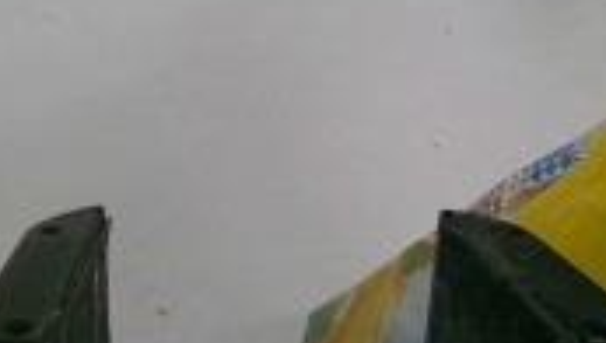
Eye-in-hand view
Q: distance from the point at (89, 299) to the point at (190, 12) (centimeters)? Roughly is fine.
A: ~17 cm
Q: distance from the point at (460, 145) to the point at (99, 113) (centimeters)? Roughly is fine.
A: ~13 cm
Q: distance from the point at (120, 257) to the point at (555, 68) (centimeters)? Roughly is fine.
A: ~21 cm
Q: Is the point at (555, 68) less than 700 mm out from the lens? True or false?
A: true
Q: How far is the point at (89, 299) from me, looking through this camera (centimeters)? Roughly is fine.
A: ~9 cm
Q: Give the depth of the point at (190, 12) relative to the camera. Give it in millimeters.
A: ~247 mm
